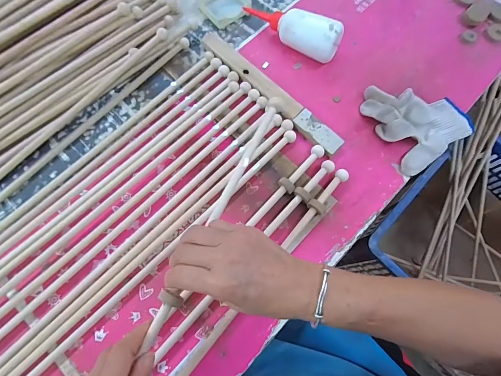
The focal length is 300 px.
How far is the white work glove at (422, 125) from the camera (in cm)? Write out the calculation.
Edge pixels: (371, 85), (426, 167)
True span ≈ 15.4 cm
Span in pixels = sqrt((426 - 371)^2 + (167 - 85)^2) = 99 px
Depth = focal length * true span / span in pixels = 300 * 15.4 / 99 = 46.7 cm
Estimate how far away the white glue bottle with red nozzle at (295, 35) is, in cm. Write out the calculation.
Edge pixels: (242, 7), (339, 44)
True span ≈ 17.4 cm
Span in pixels = sqrt((339 - 242)^2 + (44 - 7)^2) = 104 px
Depth = focal length * true span / span in pixels = 300 * 17.4 / 104 = 50.2 cm
